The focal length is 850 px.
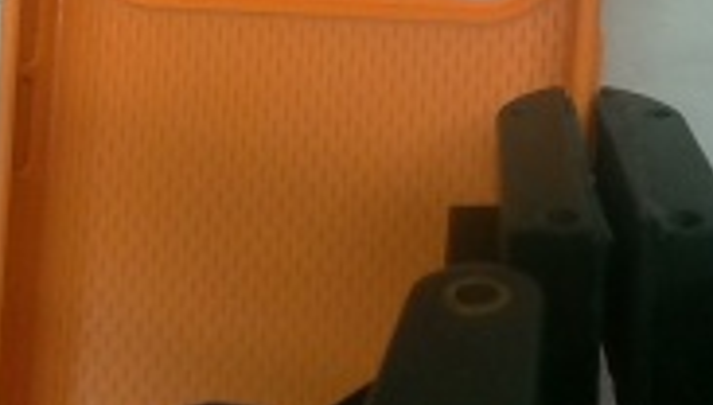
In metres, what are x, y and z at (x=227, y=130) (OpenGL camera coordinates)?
(-0.015, 0.009, -0.105)

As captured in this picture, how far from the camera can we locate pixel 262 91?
0.110 m

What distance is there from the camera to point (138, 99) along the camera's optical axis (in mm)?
106

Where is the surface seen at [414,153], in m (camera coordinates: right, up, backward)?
(0.007, 0.006, -0.099)

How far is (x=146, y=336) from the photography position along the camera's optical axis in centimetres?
10.8

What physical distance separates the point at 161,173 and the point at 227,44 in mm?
23

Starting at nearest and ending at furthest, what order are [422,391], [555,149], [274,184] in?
1. [422,391]
2. [555,149]
3. [274,184]

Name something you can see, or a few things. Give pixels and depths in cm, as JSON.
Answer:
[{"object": "orange phone case", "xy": [282, 138], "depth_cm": 10.3}]

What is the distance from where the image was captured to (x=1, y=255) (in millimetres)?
107

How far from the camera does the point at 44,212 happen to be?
0.109 metres

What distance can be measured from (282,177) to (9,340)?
41 mm

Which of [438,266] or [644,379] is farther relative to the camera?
[438,266]

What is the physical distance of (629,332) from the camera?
2.89 inches

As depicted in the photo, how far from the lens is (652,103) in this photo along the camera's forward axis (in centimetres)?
8.9

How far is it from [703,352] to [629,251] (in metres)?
0.011

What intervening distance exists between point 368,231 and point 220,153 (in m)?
0.020

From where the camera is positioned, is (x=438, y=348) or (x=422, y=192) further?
(x=422, y=192)

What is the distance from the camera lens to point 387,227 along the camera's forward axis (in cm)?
10.1
